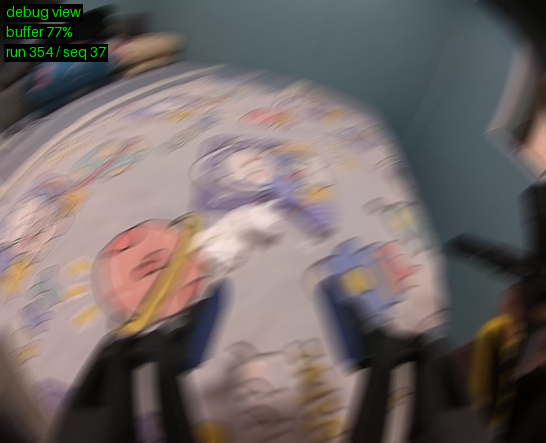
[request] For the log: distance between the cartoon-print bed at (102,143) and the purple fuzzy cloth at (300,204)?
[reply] Approx. 51.8 centimeters.
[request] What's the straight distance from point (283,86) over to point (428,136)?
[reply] Approx. 101.5 centimeters.
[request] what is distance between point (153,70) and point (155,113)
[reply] Approx. 111.1 centimeters.
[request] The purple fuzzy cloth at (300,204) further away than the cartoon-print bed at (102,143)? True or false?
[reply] False.
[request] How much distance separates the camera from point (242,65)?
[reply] Approx. 126.3 centimeters.
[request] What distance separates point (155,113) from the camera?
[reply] Approx. 50.6 centimeters.
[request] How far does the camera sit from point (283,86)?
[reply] Approx. 105.6 centimeters.
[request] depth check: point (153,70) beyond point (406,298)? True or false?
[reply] True.
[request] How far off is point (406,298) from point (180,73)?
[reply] Approx. 157.3 centimeters.
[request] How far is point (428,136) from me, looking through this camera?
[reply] Approx. 101.1 centimeters.
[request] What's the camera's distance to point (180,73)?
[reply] Approx. 97.2 centimeters.
